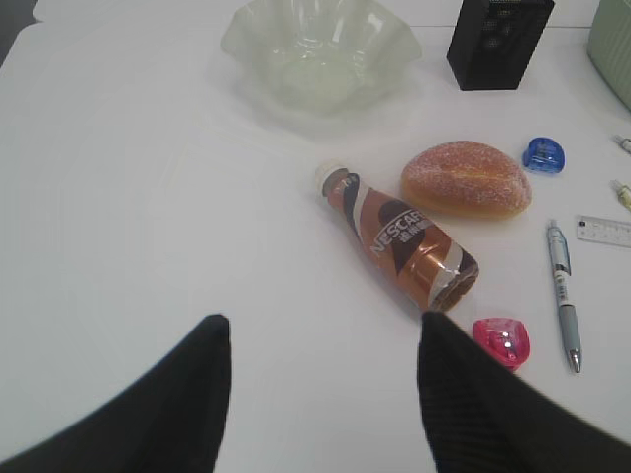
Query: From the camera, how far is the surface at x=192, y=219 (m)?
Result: 0.448 m.
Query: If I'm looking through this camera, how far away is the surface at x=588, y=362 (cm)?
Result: 38.3 cm.
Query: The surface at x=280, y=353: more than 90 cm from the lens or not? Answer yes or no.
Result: No.
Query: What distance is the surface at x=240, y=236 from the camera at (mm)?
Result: 439 mm.
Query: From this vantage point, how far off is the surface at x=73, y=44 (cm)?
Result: 60.0 cm.
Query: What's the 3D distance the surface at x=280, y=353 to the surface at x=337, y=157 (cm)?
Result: 22.3 cm.
